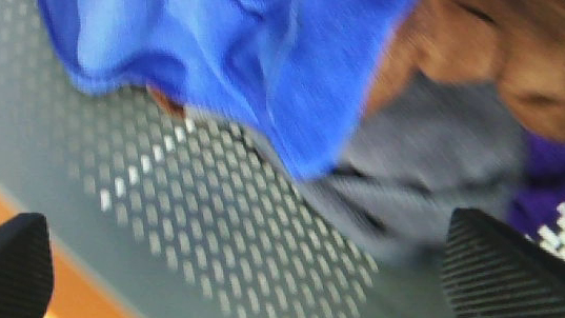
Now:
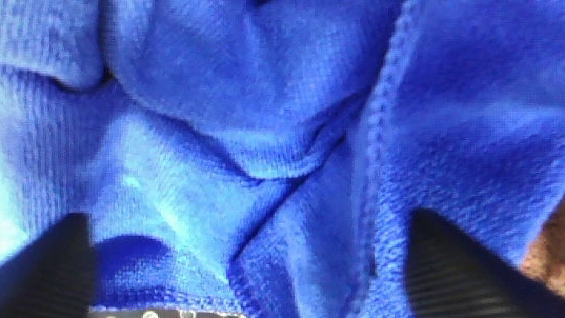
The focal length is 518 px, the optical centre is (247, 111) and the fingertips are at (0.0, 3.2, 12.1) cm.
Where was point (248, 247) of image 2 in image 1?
[236, 50]
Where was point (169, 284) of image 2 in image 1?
[184, 85]
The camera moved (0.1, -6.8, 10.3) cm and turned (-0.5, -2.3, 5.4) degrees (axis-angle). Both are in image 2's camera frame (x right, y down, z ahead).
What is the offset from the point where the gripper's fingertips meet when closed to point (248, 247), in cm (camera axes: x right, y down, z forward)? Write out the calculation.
Match in image 1: (236, 50)
Lens distortion: small
Without the rotation = (236, 50) rotated by (0.5, 2.3, -5.4) degrees = (251, 46)
Disparity in y = 46 - 247 = -201 px
Pixels from centre = 46 - 111 = -65 px
Depth = (focal length * move down - pixels from centre * move ahead) / disparity = (518 * (-6.8) - (-65) * 10.3) / (-201) = (-3522.4 - (-669.5)) / (-201) = -2852.9 / (-201) = 14.2 cm
Right of the camera = (x - centre x) * depth / focal length = (248 - 247) * 14.2 / 518 = 0.0 cm
Down from the camera = (y - centre y) * depth / focal length = (247 - 111) * 14.2 / 518 = 3.7 cm
Offset = (right, down, depth) - fingertips = (0.0, 3.7, 14.2) - (0.0, 3.2, 12.1) = (0.0, 0.5, 2.1) cm
Would the fingertips close on that exact spot? no
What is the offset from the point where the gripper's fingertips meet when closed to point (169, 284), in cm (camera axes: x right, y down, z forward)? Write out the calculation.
Match in image 1: (184, 85)
Lens distortion: small
Without the rotation = (184, 85) rotated by (0.5, 2.3, -5.4) degrees = (203, 86)
Disparity in y = 86 - 284 = -198 px
Pixels from centre = 86 - 111 = -25 px
Depth = (focal length * move down - pixels from centre * move ahead) / disparity = (518 * (-6.8) - (-25) * 10.3) / (-198) = (-3522.4 - (-257.5)) / (-198) = -3264.9 / (-198) = 16.5 cm
Right of the camera = (x - centre x) * depth / focal length = (169 - 247) * 16.5 / 518 = -2.5 cm
Down from the camera = (y - centre y) * depth / focal length = (284 - 111) * 16.5 / 518 = 5.5 cm
Offset = (right, down, depth) - fingertips = (-2.5, 5.5, 16.5) - (0.0, 3.2, 12.1) = (-2.5, 2.3, 4.4) cm
Would the fingertips close on that exact spot? no
